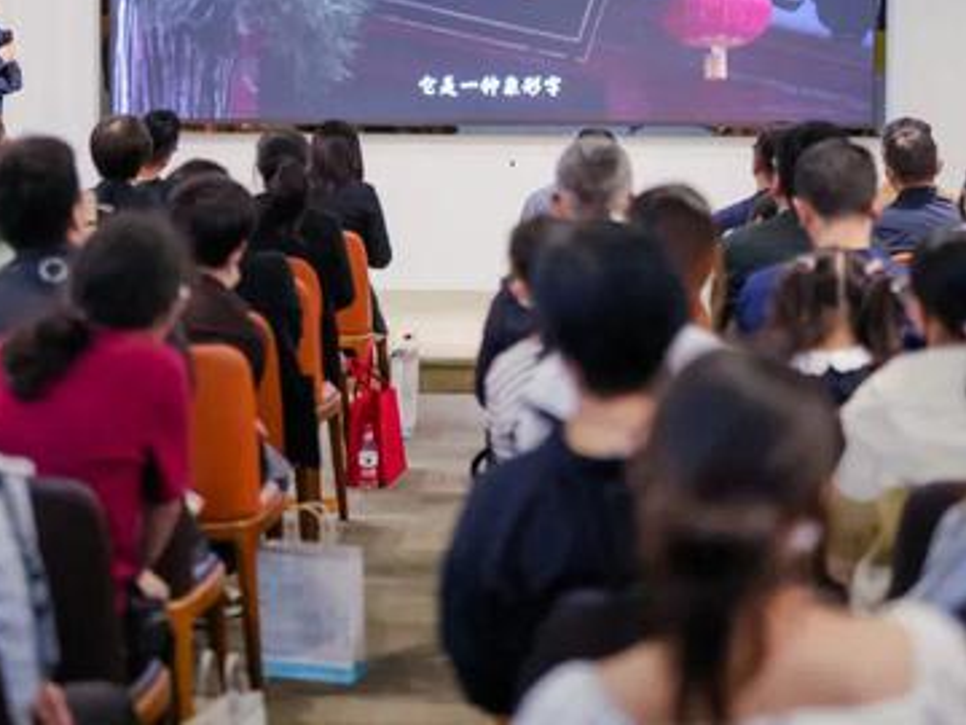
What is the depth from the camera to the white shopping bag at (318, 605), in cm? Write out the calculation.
Edges: (330, 522), (333, 686)
True size parallel to the image plane ≈ 34.2 cm
Apparent size = √((333 − 330)² + (686 − 522)²) = 164 px
Focal length ≈ 2190 px
Distance from the camera = focal length × true size ÷ apparent size = 2190 × 34.2 ÷ 164 = 456.7 cm
